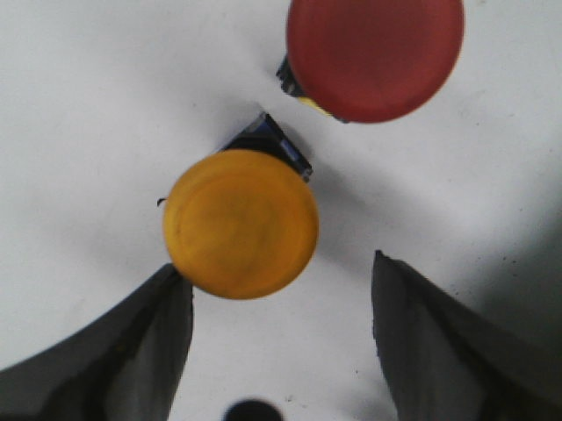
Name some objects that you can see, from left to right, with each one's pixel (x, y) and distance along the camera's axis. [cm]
- orange button: [238, 224]; 10.2 cm
- red button: [360, 60]; 9.4 cm

